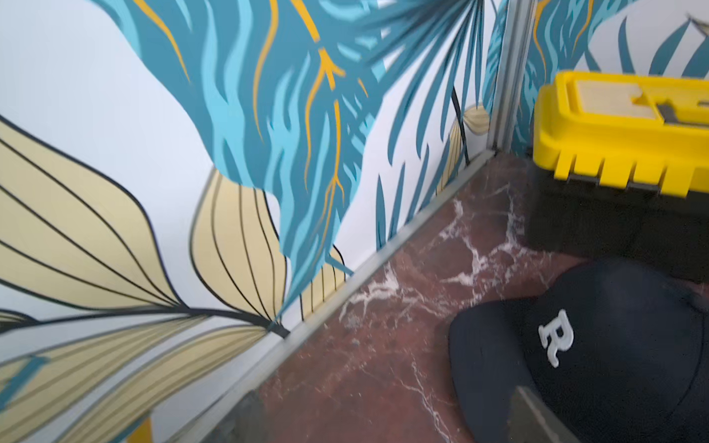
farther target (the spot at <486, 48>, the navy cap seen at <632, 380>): spot at <486, 48>
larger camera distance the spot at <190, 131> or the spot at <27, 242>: spot at <190, 131>
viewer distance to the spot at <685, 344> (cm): 22
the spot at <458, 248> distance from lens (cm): 46
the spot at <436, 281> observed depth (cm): 42
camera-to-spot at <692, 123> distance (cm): 30
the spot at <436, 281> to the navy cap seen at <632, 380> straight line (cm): 22
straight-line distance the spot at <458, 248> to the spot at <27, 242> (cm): 42
